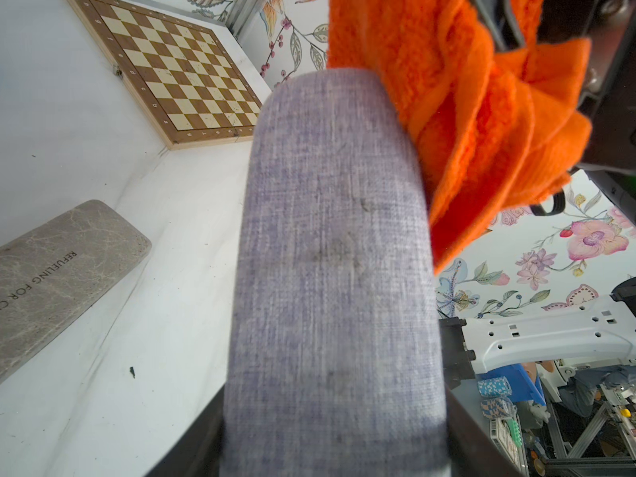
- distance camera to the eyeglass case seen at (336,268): 7 centimeters
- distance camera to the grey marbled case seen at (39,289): 21 centimeters
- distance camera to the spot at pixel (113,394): 24 centimeters
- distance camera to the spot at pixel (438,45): 7 centimeters
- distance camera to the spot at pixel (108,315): 26 centimeters
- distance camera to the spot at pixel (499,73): 7 centimeters
